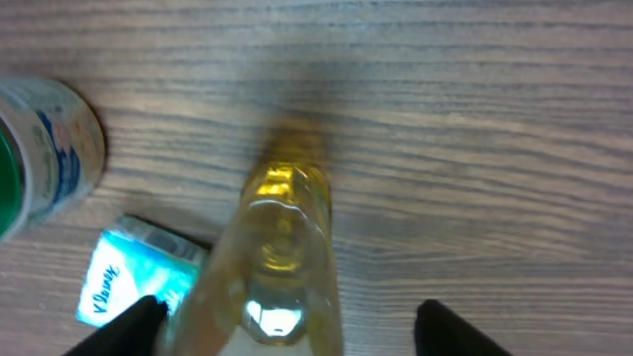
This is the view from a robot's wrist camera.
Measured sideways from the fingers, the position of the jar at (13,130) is 10.1 cm to the left.
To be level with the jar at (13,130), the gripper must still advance 5.6 cm.
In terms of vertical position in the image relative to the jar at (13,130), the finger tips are further down.
